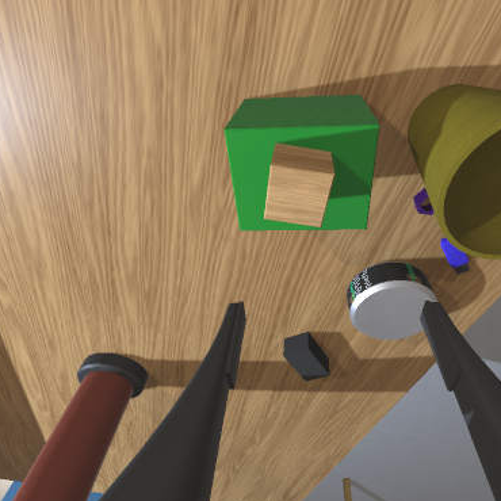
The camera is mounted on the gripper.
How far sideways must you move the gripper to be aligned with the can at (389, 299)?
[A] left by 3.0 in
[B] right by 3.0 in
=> B
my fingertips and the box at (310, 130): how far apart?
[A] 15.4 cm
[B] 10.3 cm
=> B
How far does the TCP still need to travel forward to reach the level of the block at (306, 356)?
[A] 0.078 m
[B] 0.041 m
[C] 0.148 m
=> C
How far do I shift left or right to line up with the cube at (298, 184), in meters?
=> left by 0.012 m
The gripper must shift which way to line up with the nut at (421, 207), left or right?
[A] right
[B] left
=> A
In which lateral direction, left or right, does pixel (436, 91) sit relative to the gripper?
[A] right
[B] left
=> A
